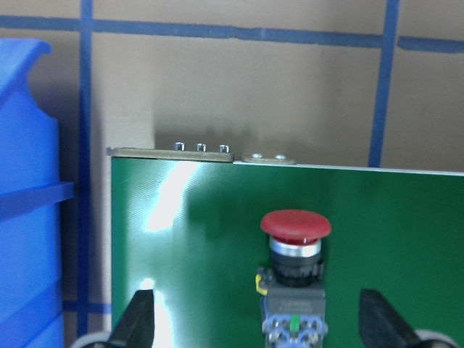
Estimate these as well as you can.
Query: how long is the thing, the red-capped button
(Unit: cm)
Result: 4.3
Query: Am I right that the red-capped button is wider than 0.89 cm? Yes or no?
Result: Yes.
